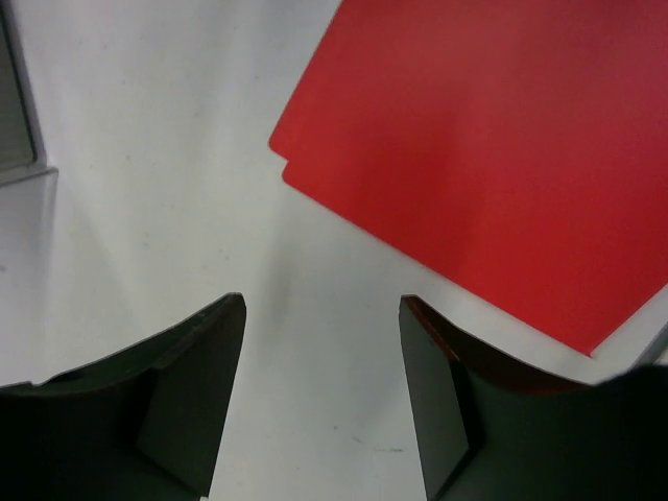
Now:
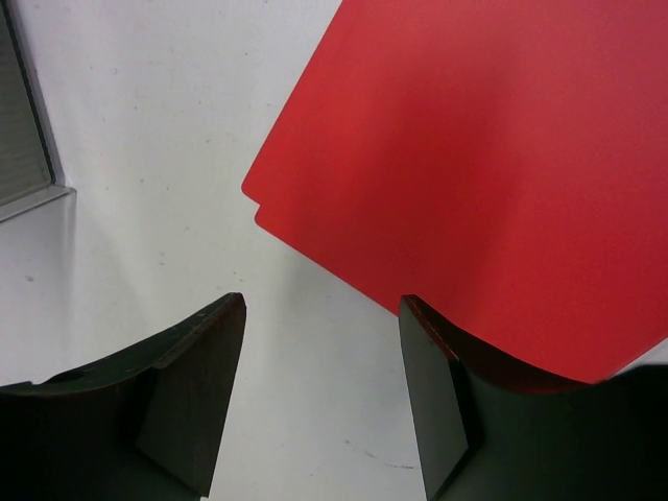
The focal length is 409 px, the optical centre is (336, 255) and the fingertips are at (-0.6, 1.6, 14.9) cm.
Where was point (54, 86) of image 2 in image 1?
[40, 62]
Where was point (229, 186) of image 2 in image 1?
[219, 160]
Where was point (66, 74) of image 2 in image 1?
[53, 50]
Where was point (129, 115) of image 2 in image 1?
[117, 89]
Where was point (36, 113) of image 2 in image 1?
[20, 89]
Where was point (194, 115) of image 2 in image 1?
[185, 88]
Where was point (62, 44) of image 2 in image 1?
[50, 19]
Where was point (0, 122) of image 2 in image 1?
out of view
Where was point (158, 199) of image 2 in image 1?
[144, 177]
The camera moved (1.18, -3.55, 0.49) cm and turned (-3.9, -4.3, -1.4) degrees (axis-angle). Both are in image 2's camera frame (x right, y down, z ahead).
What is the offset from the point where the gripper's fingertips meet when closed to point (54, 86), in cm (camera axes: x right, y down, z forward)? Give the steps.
Same point in image 1: (40, 62)
Lens distortion: small
Corrected for the turn = (40, 62) rotated by (3.9, 4.3, 1.4) degrees = (80, 31)
Shift in y = 31 - 86 = -55 px
Pixels from centre = 31 - 255 = -224 px
Depth = (focal length * move down - pixels from centre * move ahead) / shift = (409 * (-3.55) - (-224) * 0.49) / (-55) = (-1451.95 - (-109.76)) / (-55) = -1342.19 / (-55) = 24.4 cm
Right of the camera: about -17.1 cm
Down from the camera: about -10.3 cm
From the fingertips = (right, down, depth) - fingertips = (-17.1, -10.3, 24.4) - (-0.6, 1.6, 14.9) = (-16.5, -11.9, 9.5) cm
Is that point where the fingertips would close? no
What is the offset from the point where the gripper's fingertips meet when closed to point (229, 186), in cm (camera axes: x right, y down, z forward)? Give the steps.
Same point in image 1: (219, 160)
Lens distortion: small
Corrected for the turn = (219, 160) rotated by (3.9, 4.3, 1.4) degrees = (252, 130)
Shift in y = 130 - 186 = -56 px
Pixels from centre = 130 - 255 = -125 px
Depth = (focal length * move down - pixels from centre * move ahead) / shift = (409 * (-3.55) - (-125) * 0.49) / (-56) = (-1451.95 - (-61.25)) / (-56) = -1390.7 / (-56) = 24.8 cm
Right of the camera = (x - centre x) * depth / focal length = (229 - 336) * 24.8 / 409 = -6.5 cm
Down from the camera = (y - centre y) * depth / focal length = (186 - 255) * 24.8 / 409 = -4.2 cm
From the fingertips = (right, down, depth) - fingertips = (-6.5, -4.2, 24.8) - (-0.6, 1.6, 14.9) = (-5.9, -5.8, 9.9) cm
Is that point where the fingertips would close? no
